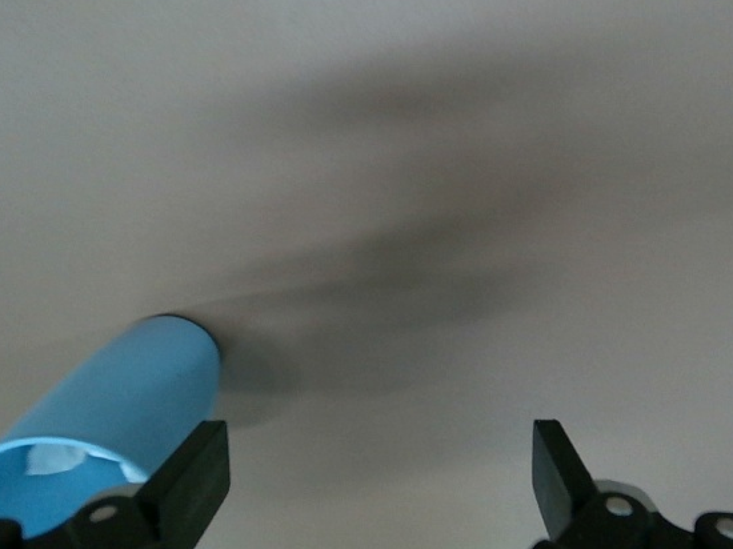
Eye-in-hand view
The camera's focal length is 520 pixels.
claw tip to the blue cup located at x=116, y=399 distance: 132 millimetres
